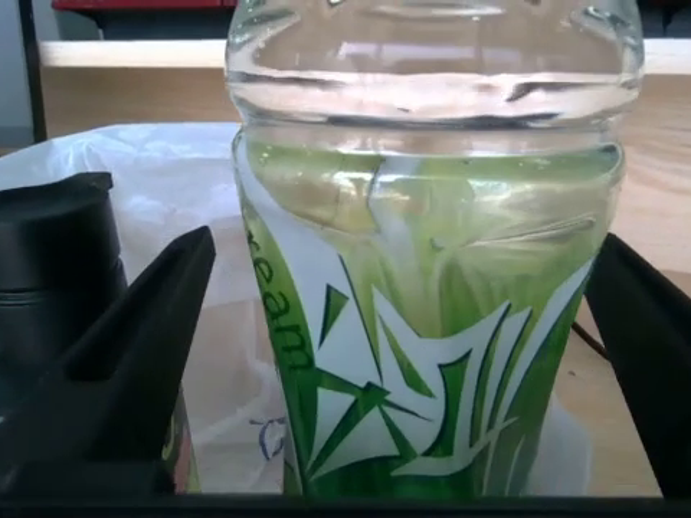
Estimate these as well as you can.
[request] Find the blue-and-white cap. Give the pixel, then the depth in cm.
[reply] I don't see the blue-and-white cap anywhere in the frame.
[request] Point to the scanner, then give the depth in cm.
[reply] I can't see the scanner here.
